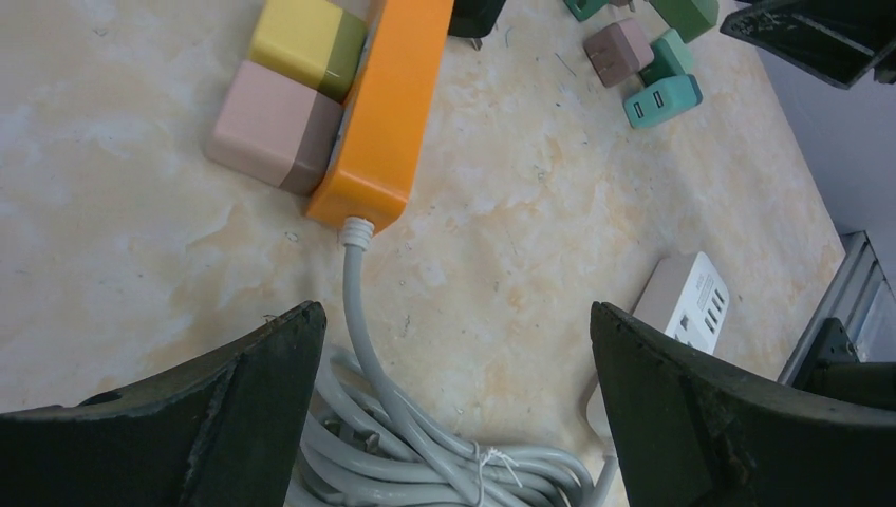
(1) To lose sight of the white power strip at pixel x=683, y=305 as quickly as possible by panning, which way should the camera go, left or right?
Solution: Left.
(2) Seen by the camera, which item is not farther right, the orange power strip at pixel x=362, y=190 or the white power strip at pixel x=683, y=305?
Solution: The orange power strip.
